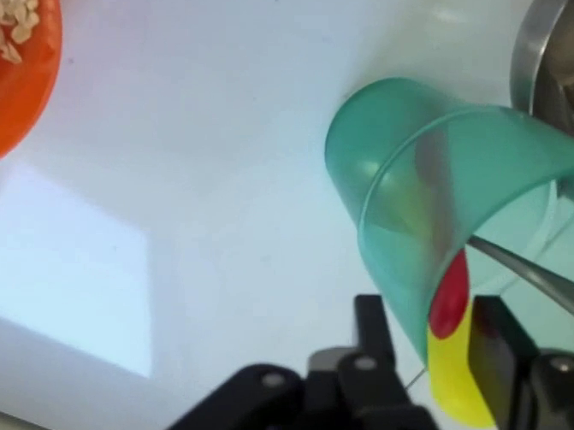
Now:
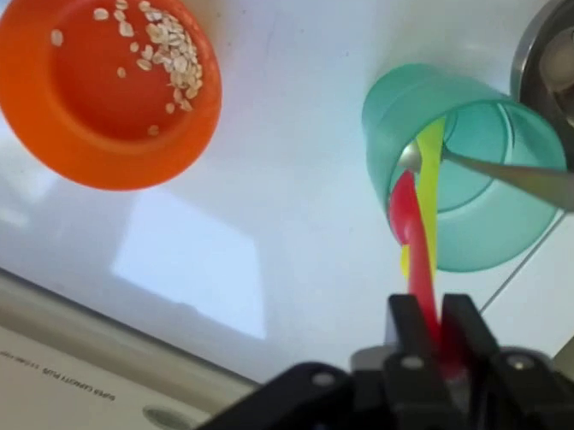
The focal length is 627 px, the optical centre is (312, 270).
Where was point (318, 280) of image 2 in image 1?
[218, 325]
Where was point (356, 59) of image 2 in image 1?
[289, 8]
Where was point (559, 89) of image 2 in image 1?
[568, 83]
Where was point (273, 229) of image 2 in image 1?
[154, 252]
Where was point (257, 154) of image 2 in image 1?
[131, 141]
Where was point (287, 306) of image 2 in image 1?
[172, 358]
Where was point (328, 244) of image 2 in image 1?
[235, 277]
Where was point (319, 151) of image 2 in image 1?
[227, 144]
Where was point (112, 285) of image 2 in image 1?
out of view
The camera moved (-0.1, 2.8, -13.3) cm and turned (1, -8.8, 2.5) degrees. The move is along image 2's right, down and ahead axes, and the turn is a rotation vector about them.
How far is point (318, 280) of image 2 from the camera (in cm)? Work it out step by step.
In image 1: (218, 325)
Lens distortion: small
With the camera's turn undone = (218, 325) rotated by (-1, 8.8, -2.5) degrees = (318, 337)
Disparity in y = 337 - 280 = 57 px
Pixels from centre = 337 - 270 = 67 px
Depth = (focal length · move down - pixels from centre · move ahead) / disparity = (627 · 2.8 - 67 · (-13.3)) / 57 = (1755.6 - (-891.1)) / 57 = 2646.7 / 57 = 46.4 cm
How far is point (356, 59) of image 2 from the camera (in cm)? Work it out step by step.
In image 1: (289, 8)
Lens distortion: small
With the camera's turn undone = (289, 8) rotated by (-1, 8.8, -2.5) degrees = (374, 19)
Disparity in y = 19 - 59 = -40 px
Pixels from centre = 19 - 270 = -251 px
Depth = (focal length · move down - pixels from centre · move ahead) / disparity = (627 · 2.8 - (-251) · (-13.3)) / (-40) = (1755.6 - 3338.3) / (-40) = -1582.7 / (-40) = 39.6 cm
